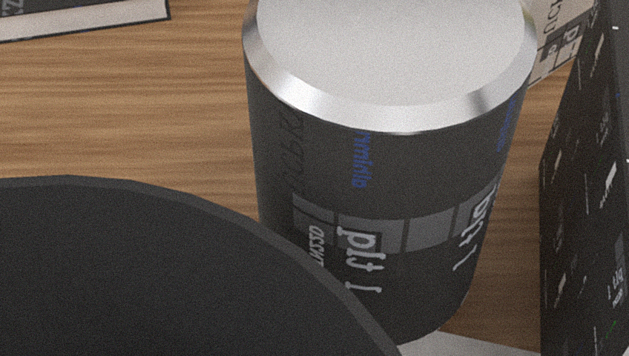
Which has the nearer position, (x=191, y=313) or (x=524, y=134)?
(x=191, y=313)

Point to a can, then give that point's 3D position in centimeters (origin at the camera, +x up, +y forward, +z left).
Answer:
[386, 139], at (0.9, 17.3, -1.6)

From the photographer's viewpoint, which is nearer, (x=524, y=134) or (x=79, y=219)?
(x=79, y=219)

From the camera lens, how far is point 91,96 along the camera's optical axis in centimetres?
33.3

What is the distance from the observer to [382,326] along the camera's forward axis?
23.8cm

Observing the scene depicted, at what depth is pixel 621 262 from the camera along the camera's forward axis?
17.6cm

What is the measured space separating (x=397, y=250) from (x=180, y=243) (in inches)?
2.30

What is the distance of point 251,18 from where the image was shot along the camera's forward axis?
0.19 metres

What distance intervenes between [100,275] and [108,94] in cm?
14.8

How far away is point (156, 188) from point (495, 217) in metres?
0.16

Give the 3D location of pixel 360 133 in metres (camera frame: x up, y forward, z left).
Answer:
(0.010, 0.173, -0.010)

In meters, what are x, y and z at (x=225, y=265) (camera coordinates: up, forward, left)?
(-0.021, 0.183, 0.021)

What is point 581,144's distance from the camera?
233 mm

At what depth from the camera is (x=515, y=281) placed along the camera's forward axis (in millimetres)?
273

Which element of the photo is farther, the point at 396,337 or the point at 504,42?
the point at 396,337

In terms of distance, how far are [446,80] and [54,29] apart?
0.24 meters

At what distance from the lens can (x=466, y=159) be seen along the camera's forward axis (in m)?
0.18

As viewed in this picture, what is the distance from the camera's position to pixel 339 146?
17.8 cm
